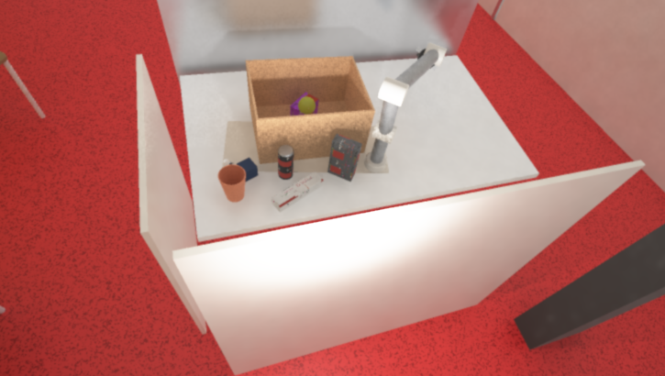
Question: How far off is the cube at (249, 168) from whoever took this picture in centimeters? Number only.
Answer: 134

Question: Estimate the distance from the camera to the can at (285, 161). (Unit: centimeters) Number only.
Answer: 131

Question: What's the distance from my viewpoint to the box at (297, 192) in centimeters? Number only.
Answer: 132

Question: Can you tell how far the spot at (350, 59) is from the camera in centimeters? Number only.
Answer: 149

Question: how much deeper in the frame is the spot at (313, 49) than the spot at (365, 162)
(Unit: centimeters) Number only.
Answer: 29

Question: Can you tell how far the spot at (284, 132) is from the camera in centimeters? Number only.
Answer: 132

